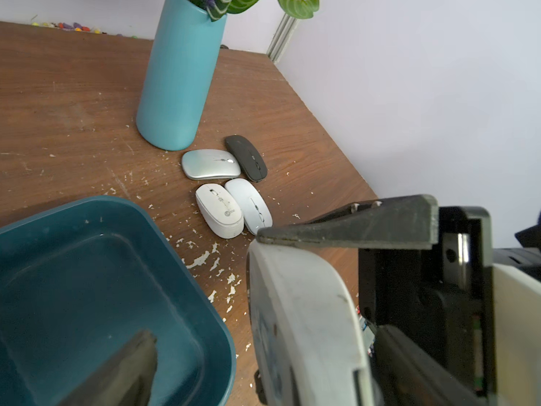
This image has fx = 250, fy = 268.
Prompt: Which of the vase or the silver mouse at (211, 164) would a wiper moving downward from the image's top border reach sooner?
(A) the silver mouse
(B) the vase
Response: B

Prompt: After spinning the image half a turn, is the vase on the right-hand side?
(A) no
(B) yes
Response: B

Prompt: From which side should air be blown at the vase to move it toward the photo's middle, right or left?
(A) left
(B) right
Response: A

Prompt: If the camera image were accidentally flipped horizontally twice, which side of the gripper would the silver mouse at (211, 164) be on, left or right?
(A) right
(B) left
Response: B

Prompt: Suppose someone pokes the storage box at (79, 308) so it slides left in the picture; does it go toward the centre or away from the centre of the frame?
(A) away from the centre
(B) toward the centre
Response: A

